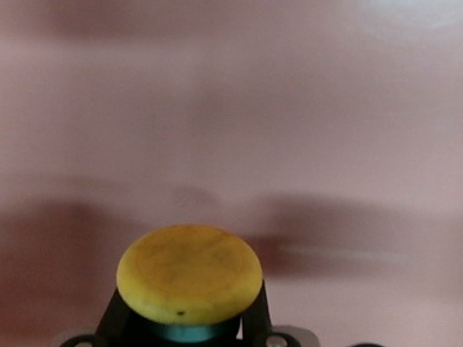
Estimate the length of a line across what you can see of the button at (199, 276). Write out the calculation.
Real span ≈ 3.9 cm
Endpoints: (116, 276), (262, 276)
Apparent span = 262 - 116 = 146 px
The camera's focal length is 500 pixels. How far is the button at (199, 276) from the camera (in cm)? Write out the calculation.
Depth = focal length × real span / apparent span = 500 × 3.9 / 146 = 13.4 cm
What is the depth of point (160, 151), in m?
0.183
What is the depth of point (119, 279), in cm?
13.3
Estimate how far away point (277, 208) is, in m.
0.184
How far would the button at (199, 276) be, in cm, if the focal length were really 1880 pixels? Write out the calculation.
Depth = focal length × real span / apparent span = 1880 × 3.9 / 146 = 50.2 cm
